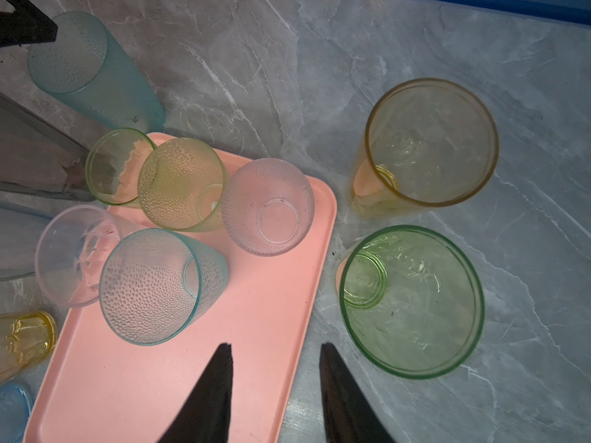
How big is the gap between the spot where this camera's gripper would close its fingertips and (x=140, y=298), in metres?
0.140

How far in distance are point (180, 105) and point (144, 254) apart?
22.5cm

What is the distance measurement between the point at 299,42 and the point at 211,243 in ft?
0.903

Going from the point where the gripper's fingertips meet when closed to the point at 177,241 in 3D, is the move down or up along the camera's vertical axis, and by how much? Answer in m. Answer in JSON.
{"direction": "up", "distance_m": 0.035}

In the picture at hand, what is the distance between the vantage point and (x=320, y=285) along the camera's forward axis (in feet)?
0.961

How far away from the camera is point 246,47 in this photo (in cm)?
33.3

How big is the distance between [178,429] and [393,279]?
0.888 feet

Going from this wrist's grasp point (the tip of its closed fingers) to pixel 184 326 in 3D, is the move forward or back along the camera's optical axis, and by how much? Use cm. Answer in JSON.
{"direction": "forward", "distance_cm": 7.8}

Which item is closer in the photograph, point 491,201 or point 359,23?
point 491,201

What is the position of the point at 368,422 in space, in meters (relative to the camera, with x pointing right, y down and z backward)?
(0.017, 0.046, -0.063)

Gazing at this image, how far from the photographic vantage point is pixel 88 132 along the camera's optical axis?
322mm

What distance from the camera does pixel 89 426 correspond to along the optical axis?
0.897ft

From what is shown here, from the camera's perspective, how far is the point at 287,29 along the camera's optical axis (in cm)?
33.6

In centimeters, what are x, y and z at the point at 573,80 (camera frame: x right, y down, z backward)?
(33.6, -16.0, -32.0)

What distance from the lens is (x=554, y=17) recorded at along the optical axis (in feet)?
1.136

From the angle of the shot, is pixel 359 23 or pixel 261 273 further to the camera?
pixel 359 23

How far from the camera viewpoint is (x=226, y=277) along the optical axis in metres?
0.269

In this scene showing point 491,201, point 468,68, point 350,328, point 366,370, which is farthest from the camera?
point 468,68

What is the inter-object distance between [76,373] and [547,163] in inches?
23.59

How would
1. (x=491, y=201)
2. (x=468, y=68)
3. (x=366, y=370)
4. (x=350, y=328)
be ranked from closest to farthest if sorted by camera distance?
(x=350, y=328) → (x=366, y=370) → (x=491, y=201) → (x=468, y=68)

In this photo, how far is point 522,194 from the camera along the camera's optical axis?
11.94 inches

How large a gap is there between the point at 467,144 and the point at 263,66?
0.267 metres

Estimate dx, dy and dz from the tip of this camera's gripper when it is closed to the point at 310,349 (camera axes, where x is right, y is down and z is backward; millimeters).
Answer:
(21, 85, -188)

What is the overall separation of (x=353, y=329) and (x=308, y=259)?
5.47 inches

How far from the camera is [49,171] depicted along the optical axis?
233 mm

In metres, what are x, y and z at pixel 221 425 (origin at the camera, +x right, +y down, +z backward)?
(-0.024, 0.060, -0.079)

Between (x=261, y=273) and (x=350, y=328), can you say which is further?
(x=261, y=273)
